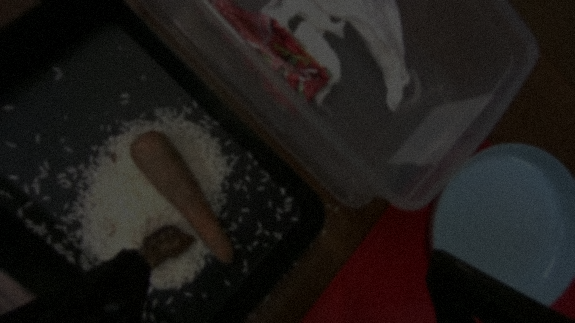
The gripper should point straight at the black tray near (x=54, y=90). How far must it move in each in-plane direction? 19.5 cm to the left / 2.1 cm up
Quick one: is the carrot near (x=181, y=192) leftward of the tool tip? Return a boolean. true
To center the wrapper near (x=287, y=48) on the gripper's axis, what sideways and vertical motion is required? 0.0 cm to the right / 4.9 cm up
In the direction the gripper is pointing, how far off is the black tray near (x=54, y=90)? 17.2 cm
